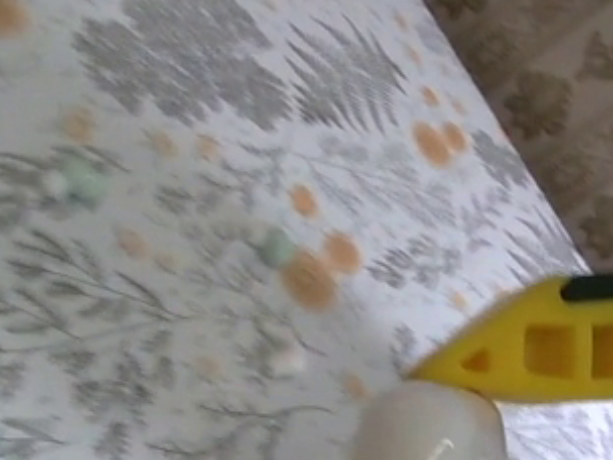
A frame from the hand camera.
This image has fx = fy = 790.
1. Need to know the nearer one: the point at (156, 55) or the point at (91, 370).
the point at (91, 370)
2. I'd like the distance from the camera to the point at (115, 325). Answer in cm.
around 35.5 centimetres
3. For this image, determine the depth of the point at (301, 265). Answer in cm.
around 45.3 centimetres
4. Looking at this photo, what's the depth of the point at (396, 378)? Answer in cm.
around 45.5 centimetres
5. Which object has the greater depth, the point at (347, 116) or the point at (172, 307)?
the point at (347, 116)
